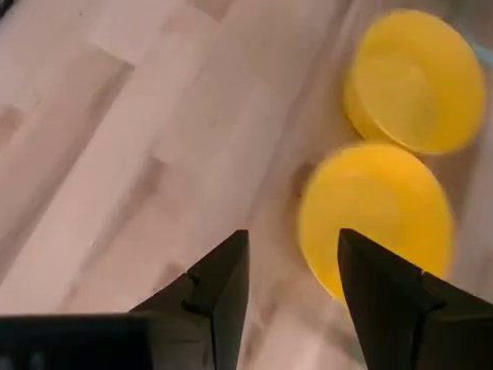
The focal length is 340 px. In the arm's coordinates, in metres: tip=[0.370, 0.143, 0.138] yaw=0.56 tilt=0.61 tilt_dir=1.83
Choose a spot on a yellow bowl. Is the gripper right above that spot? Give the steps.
Yellow bowl: at (375, 194)
Where the gripper would land: (240, 253)
Error right in the picture ≈ 0.109 m
Error up in the picture ≈ 0.047 m
Picture right, in the arm's axes = (cos(yaw), sin(yaw)) = (cos(0.56), sin(0.56)) = (0.847, 0.531)
Picture up, in the arm's axes = (-sin(yaw), cos(yaw)) = (-0.531, 0.847)
Move = error right × picture right + error up × picture up = 0.109 × (0.847, 0.531) + 0.047 × (-0.531, 0.847) = (0.067, 0.098) m
Goal = tip + move = (0.370, 0.143) + (0.067, 0.098) = (0.437, 0.241) m
Distance to move = √(0.067² + 0.098²) = 0.119 m
Lined up (within 0.02 m)? 0.119 ≥ 0.02, so no
